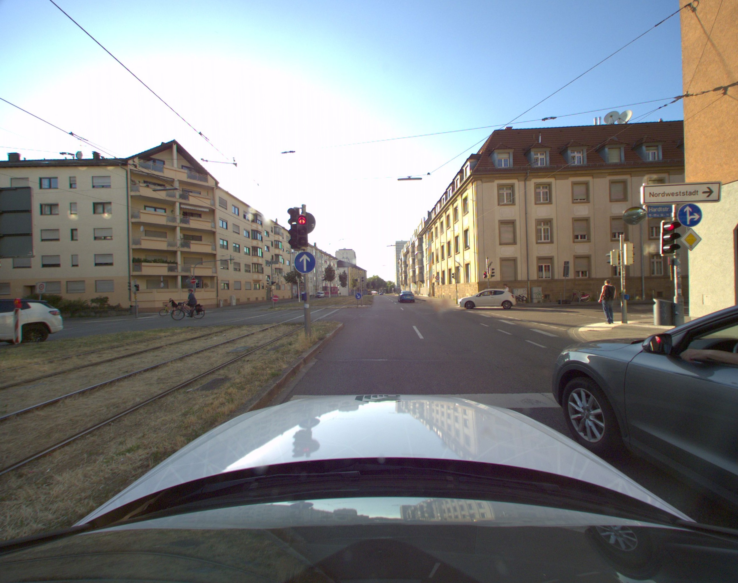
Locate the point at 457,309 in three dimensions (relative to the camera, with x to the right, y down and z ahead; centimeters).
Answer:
(620, 142, 2050)

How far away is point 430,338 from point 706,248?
27.4 feet

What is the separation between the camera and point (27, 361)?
20.9 feet

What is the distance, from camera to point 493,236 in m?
24.9

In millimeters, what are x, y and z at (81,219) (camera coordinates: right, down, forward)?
(-31311, -7402, 29589)

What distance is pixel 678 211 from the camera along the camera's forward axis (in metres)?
6.98

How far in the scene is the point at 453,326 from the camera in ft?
36.5

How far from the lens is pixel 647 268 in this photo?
965 inches

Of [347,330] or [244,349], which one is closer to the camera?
[244,349]

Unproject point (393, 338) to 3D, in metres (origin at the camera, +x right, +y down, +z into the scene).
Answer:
(0.59, 1.50, 8.61)

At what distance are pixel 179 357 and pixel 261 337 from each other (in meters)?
3.05

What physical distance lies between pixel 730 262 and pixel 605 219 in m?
21.1

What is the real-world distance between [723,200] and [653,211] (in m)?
2.37

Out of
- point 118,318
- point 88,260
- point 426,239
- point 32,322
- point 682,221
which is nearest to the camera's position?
point 682,221

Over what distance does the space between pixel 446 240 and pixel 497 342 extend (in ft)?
95.6

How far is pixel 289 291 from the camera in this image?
208 feet

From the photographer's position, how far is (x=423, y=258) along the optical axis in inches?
2047

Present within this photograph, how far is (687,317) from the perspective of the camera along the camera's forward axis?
1.93 metres

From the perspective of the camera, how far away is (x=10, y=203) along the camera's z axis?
7.27 metres

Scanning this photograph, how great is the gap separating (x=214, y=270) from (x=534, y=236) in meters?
35.6

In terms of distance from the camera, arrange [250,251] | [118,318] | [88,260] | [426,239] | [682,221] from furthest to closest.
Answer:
[426,239]
[250,251]
[88,260]
[118,318]
[682,221]

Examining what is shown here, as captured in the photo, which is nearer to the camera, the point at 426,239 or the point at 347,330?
the point at 347,330

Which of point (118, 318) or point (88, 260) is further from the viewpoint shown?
point (88, 260)
